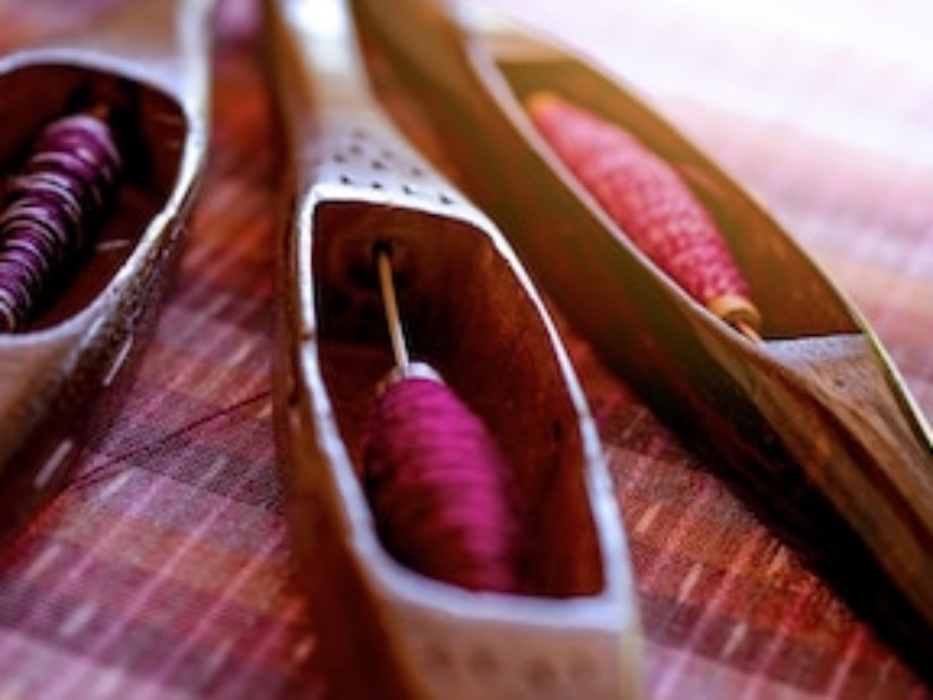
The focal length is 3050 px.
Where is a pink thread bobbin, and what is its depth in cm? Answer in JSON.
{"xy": [435, 474], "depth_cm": 56.5}
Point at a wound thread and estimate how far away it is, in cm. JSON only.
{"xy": [649, 205], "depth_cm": 65.8}
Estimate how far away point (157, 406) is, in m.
0.64
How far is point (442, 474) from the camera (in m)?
0.56
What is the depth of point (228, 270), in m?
0.68
